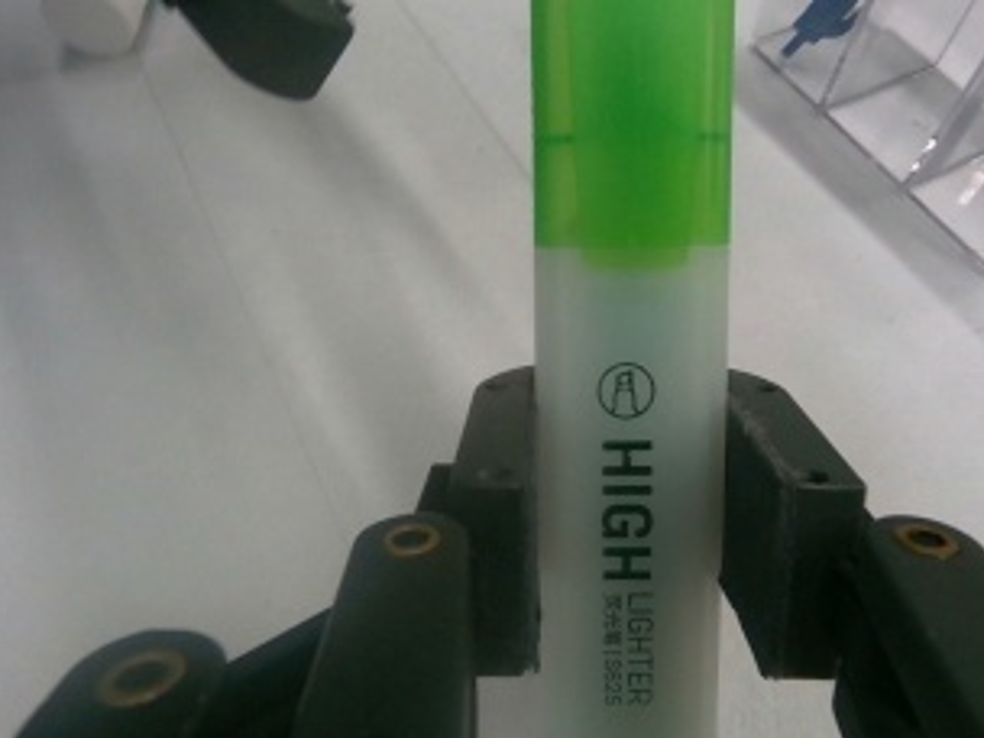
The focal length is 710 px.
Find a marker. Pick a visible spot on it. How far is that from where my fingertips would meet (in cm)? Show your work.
Where the fingertips would meet: at (617, 428), depth: about 11.2 cm
Marker: at (632, 56), depth: about 7.4 cm
Ahead = object depth - fingertip depth = 7.4 - 11.2 = -3.8 cm
Right of the fingertips: about -0.1 cm
Down from the fingertips: about -4.1 cm
Total distance = sqrt(ahead^2 + right^2 + down^2) = sqrt((-3.8)^2 + (-0.1)^2 + (-4.1)^2) = 5.6 cm
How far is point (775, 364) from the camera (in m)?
0.191
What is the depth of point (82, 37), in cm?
23.0
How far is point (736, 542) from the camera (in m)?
0.083
